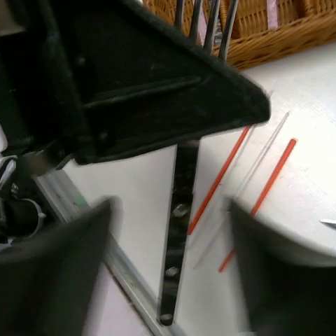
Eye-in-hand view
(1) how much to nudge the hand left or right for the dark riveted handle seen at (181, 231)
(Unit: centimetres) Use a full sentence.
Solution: Measured sideways from the fingers, the position of the dark riveted handle seen at (181, 231) is 0.6cm to the right.
